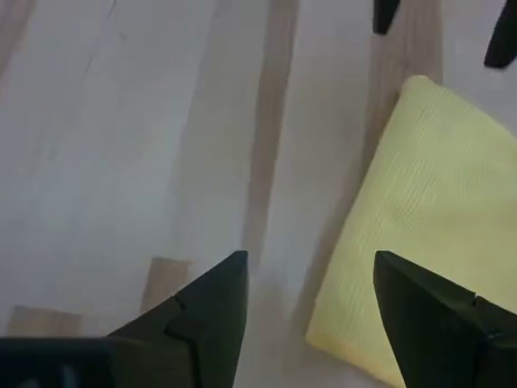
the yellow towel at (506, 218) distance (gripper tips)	12.1 centimetres
